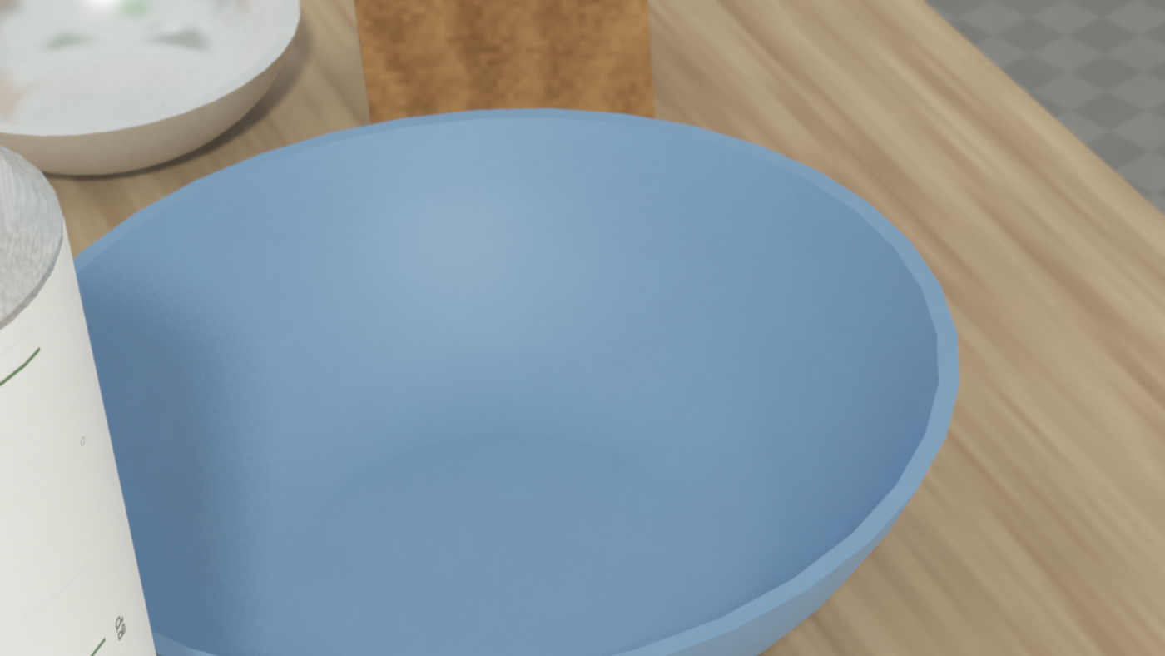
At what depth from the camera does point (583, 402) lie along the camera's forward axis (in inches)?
18.56

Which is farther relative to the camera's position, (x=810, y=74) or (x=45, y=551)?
(x=810, y=74)

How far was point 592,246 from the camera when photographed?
0.477m

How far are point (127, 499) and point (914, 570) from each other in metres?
0.123

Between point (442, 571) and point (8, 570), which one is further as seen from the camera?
point (442, 571)

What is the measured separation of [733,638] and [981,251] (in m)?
0.156

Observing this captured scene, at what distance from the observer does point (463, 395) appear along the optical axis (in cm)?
47.5

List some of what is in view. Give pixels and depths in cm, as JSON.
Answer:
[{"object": "bowl", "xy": [511, 390], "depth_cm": 47.4}]

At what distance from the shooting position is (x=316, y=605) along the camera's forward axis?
435 mm

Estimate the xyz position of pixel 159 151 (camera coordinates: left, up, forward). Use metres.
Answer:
(0.080, 0.033, 0.534)

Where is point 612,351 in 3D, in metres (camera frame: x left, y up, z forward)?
(-0.005, -0.004, 0.473)

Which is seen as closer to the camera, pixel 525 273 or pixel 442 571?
pixel 442 571

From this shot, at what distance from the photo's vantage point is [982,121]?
54.4cm

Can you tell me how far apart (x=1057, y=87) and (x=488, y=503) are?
1.365 metres

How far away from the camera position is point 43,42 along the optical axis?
580 mm

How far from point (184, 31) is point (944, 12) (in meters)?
1.323

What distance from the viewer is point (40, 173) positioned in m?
0.302

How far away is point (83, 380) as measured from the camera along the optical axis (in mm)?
299
